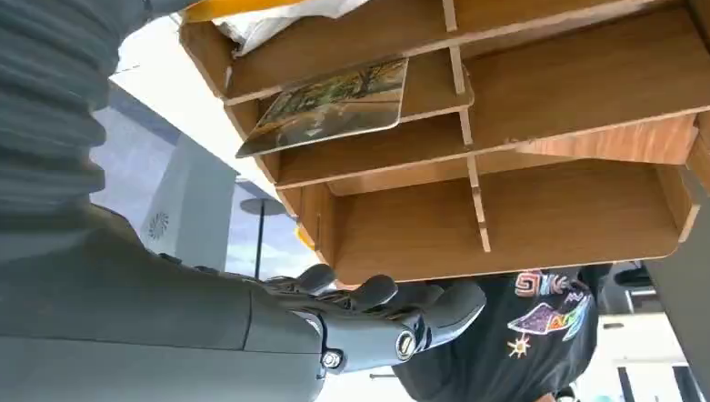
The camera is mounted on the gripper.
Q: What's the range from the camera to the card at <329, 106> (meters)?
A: 0.148 m.
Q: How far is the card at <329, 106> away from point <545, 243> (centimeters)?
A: 16.9 cm.
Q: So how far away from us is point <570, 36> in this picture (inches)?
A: 7.8 in.
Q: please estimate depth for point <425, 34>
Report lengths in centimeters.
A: 15.8 cm.
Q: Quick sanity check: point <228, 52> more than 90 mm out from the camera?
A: Yes.
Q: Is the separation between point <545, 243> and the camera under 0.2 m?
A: No.
